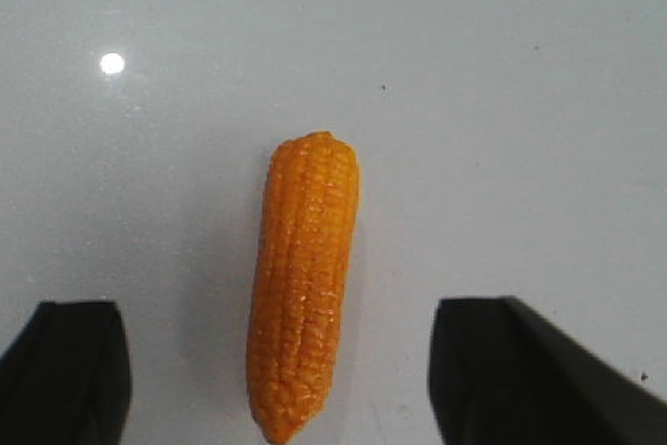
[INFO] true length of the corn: 13 centimetres.
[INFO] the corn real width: 4 centimetres.
